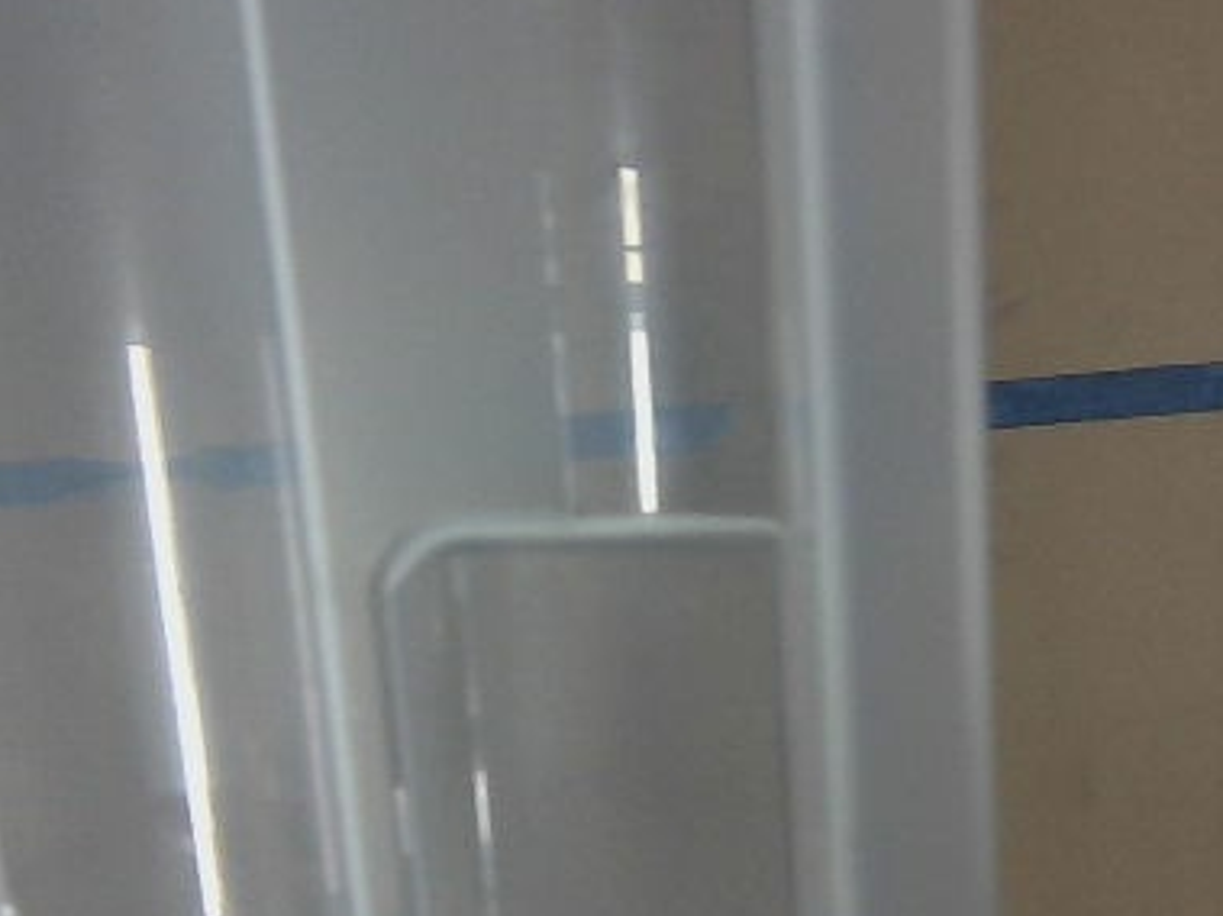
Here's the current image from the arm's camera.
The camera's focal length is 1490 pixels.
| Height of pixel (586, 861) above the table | 0.0 centimetres. |
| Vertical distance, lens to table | 30.9 centimetres. |
